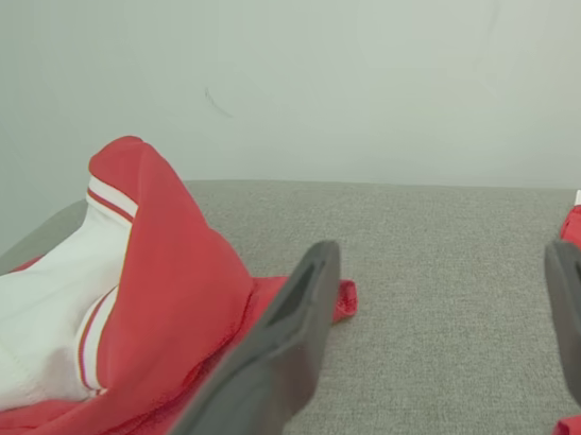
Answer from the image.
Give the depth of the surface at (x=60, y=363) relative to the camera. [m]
0.255 m
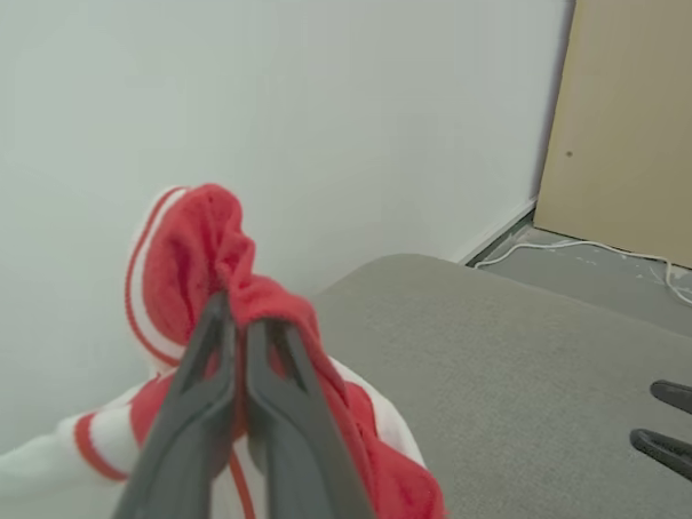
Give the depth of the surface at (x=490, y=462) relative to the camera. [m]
0.453 m
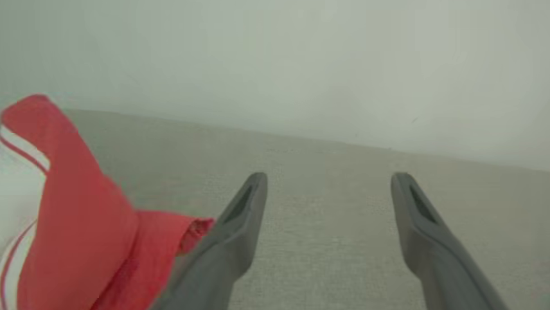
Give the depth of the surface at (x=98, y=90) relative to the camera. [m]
0.552 m
